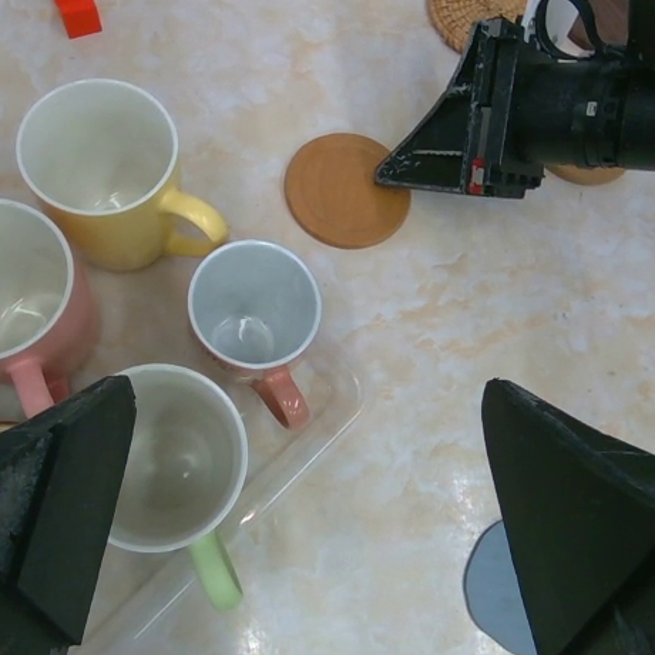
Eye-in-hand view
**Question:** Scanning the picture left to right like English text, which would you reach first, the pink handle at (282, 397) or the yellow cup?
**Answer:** the yellow cup

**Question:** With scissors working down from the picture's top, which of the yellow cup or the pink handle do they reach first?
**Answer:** the yellow cup

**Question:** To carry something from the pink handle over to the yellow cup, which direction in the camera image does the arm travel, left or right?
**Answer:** left

